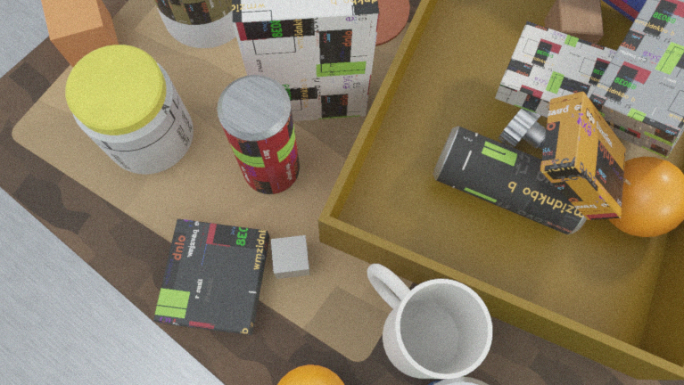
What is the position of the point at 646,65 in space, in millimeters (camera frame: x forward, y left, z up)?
(417, -226, 94)

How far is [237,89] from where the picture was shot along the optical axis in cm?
41.3

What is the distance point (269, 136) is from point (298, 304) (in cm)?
16.7

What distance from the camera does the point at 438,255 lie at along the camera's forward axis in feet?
1.678

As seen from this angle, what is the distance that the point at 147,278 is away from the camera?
503 mm

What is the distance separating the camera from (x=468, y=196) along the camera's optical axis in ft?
1.736

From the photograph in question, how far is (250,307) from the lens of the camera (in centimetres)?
47.3

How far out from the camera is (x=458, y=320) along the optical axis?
476 mm

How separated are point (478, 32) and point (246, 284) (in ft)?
1.134

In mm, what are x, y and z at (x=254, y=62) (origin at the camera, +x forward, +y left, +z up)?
(445, 68, 101)

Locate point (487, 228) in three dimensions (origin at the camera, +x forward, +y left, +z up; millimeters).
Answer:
(520, -134, -33)

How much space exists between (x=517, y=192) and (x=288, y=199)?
0.673 feet

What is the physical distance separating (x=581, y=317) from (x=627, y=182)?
125 millimetres

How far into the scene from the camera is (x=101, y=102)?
44.5 centimetres

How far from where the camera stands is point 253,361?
0.484m

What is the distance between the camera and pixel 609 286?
50.6cm
